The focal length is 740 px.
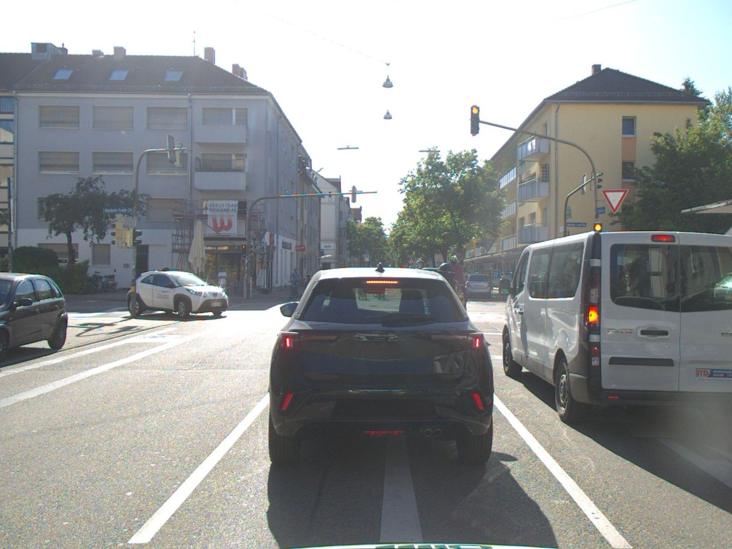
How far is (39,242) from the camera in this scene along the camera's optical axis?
48316 millimetres

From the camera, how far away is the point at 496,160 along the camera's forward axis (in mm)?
72160

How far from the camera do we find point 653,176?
43354 mm

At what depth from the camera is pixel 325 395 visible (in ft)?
18.2

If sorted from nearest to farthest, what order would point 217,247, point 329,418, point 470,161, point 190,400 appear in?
point 329,418 < point 190,400 < point 217,247 < point 470,161

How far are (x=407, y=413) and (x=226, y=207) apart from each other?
4143 centimetres

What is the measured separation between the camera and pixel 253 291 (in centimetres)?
4219

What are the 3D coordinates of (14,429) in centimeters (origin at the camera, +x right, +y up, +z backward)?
(-349, -147, -749)

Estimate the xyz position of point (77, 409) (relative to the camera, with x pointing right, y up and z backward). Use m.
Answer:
(-3.24, -1.45, -8.44)

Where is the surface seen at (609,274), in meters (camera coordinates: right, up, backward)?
(2.37, 0.00, -7.10)

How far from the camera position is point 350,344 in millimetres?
5540

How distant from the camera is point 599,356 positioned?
705 cm

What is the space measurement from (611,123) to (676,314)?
43.5m

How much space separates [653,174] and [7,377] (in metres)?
39.3

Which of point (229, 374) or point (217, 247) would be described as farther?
point (217, 247)

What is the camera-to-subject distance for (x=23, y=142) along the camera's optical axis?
48359 millimetres

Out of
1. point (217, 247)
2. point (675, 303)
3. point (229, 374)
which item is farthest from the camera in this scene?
point (217, 247)

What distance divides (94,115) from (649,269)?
4571 cm

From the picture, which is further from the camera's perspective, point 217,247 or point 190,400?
point 217,247

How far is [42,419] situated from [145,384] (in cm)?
242

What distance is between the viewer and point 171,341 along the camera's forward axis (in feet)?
53.7

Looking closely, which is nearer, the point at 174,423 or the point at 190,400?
the point at 174,423

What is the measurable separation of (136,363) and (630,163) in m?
44.4
